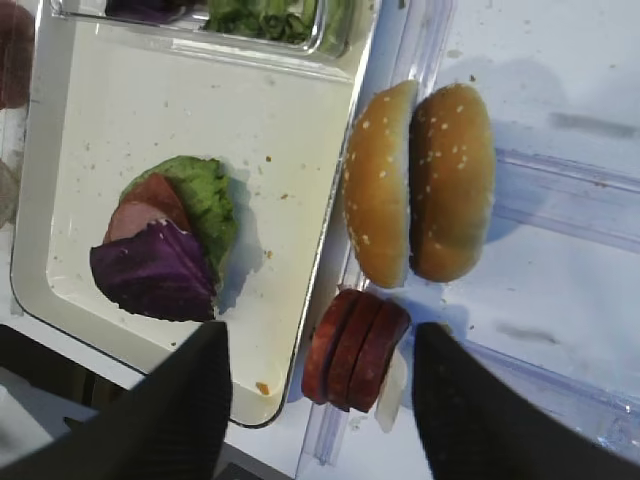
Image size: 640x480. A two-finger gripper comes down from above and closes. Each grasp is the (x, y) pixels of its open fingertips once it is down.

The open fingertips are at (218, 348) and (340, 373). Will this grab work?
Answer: No

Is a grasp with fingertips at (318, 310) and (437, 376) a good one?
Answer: Yes

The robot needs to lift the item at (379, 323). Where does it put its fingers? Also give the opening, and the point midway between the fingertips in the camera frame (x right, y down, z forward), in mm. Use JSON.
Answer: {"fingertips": [[310, 328], [436, 383]], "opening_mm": 74, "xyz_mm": [26, 70, 265]}

